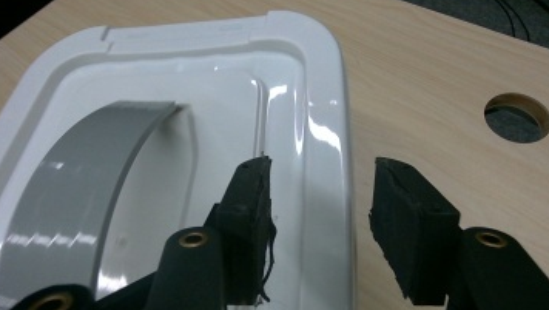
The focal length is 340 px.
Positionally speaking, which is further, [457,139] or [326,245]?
[457,139]

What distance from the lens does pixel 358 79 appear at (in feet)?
1.018

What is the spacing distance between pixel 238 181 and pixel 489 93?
28.0 cm

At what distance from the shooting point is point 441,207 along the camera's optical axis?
0.229ft

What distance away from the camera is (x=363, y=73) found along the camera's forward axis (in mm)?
313

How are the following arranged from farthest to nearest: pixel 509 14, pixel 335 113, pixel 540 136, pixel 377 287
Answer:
pixel 509 14
pixel 540 136
pixel 377 287
pixel 335 113

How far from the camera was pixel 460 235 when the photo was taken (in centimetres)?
6.8

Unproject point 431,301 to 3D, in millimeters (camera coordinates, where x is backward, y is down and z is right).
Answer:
(-74, 34, 36)

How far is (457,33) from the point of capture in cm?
31.7

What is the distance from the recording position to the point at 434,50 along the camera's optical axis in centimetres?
31.1

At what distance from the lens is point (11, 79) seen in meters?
0.402

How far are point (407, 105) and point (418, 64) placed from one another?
0.163ft

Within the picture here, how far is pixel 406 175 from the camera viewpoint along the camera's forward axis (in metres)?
0.087

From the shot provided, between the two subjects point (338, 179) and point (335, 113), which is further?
point (335, 113)

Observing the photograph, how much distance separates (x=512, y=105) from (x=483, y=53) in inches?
2.24

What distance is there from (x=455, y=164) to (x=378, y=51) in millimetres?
134

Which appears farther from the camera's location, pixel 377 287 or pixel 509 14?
pixel 509 14

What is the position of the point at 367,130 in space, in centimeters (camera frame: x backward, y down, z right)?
(-28.2, -2.1, 8.0)

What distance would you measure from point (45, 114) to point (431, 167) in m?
0.272

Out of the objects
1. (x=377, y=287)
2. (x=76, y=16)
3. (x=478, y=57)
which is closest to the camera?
(x=377, y=287)

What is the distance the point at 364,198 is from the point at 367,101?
93mm

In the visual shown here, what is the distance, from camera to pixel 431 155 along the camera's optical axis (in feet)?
0.856

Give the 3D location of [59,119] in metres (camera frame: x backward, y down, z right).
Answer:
(-0.216, -0.022, -0.133)
